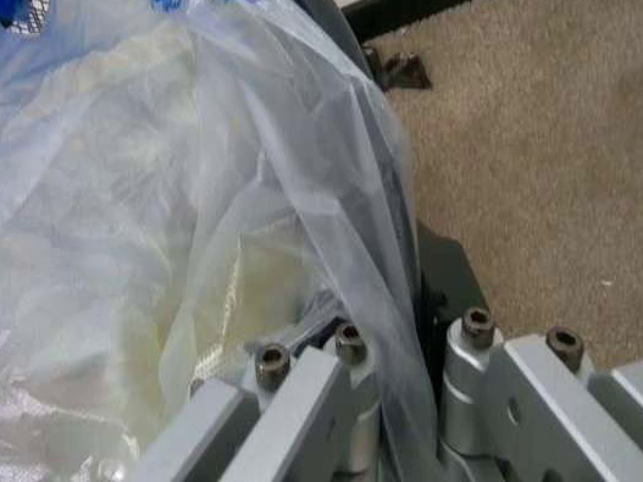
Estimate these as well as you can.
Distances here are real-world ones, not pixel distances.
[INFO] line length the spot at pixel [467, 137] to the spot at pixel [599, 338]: 8in
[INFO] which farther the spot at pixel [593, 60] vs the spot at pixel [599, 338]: the spot at pixel [593, 60]
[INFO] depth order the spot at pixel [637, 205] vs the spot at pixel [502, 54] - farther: the spot at pixel [502, 54]
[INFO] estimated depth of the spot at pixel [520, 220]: 16in
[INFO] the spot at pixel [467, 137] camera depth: 18in
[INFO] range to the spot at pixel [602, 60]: 16in
